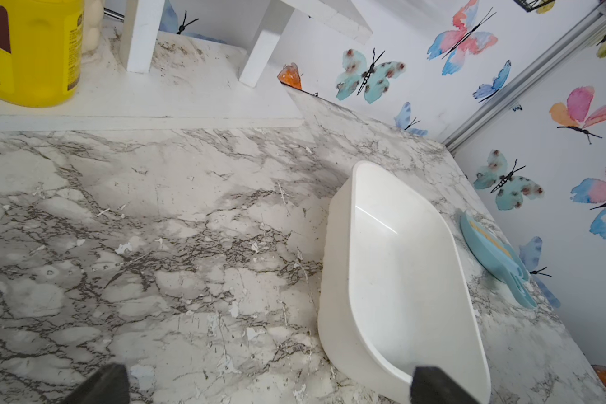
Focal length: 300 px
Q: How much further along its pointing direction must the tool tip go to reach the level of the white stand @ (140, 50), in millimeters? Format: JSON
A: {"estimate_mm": 280}
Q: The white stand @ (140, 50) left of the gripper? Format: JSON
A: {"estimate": true}
